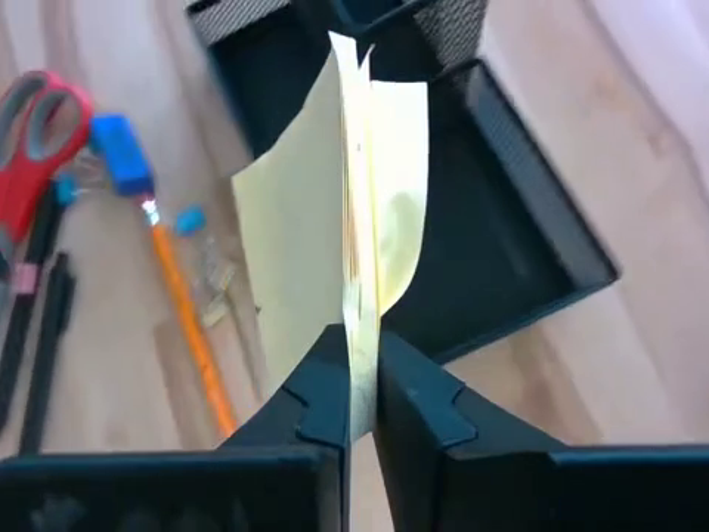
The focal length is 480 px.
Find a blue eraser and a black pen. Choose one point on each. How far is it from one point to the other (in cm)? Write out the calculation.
Blue eraser: pixel (115, 147), depth: about 26.0 cm
Black pen: pixel (40, 244), depth: about 26.5 cm
Offset across the image: about 6.9 cm
Depth offset = 26.5 - 26.0 = 0.5 cm
Straight-line distance = sqrt(offset across the image^2 + depth offset^2) = sqrt(6.9^2 + 0.5^2) = 6.9 cm
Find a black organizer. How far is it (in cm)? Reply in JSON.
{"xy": [513, 257], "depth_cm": 22.3}
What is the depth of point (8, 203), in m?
0.270
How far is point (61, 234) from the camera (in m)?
0.270
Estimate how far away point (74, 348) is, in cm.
25.6
